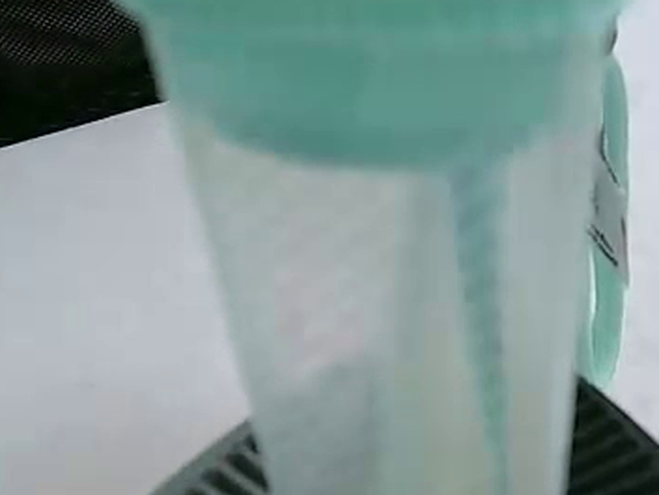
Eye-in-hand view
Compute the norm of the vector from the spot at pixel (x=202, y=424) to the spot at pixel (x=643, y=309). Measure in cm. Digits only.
15.1
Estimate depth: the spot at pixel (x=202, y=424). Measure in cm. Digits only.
29.2
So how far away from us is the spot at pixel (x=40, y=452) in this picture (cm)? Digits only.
30.4
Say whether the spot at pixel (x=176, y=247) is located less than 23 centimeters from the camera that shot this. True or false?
False
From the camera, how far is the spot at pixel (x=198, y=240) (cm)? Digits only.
36.0
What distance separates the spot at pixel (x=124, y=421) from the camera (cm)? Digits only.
30.3
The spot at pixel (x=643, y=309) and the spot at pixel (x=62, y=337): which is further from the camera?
spot at pixel (x=62, y=337)
